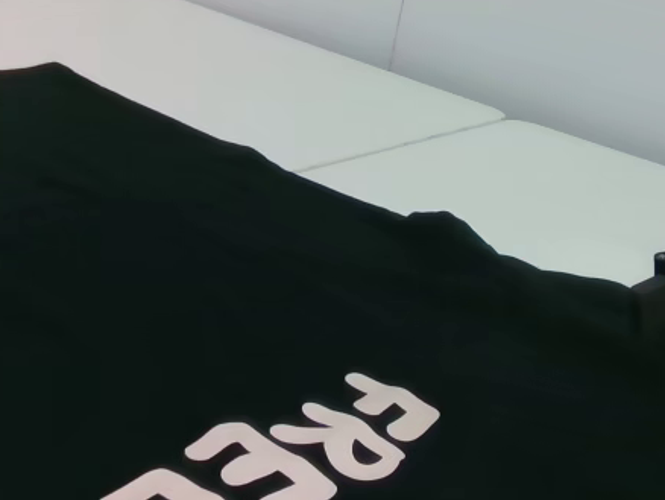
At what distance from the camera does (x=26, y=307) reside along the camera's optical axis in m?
0.413

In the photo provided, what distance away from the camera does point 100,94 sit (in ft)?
2.334

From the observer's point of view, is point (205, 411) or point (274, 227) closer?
point (205, 411)

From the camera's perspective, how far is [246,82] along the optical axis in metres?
0.861

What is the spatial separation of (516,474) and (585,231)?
32.5cm

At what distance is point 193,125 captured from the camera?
0.715m

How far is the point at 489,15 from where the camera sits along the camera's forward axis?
962 mm

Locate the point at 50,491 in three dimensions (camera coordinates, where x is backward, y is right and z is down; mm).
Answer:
(-308, -91, 79)

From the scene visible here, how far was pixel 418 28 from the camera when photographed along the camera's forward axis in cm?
100.9

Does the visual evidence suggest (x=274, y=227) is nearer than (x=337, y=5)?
Yes

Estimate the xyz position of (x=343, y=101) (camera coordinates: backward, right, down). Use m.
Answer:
(-0.870, 0.011, -0.140)

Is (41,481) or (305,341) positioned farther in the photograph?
(305,341)

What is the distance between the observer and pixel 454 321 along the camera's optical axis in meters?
0.472

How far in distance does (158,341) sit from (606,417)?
201 millimetres

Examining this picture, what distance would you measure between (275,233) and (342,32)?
1.902 ft

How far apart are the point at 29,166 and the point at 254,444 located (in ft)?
0.946

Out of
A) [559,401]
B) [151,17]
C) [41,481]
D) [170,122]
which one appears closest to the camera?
[41,481]

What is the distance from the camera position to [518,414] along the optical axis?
401 mm

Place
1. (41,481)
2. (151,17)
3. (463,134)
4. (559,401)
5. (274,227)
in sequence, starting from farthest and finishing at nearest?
(151,17) → (463,134) → (274,227) → (559,401) → (41,481)

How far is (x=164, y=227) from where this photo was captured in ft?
1.695

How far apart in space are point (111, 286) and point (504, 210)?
0.322 m

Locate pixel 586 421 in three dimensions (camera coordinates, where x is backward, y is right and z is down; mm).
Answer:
(-403, 112, 76)

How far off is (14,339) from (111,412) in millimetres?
64
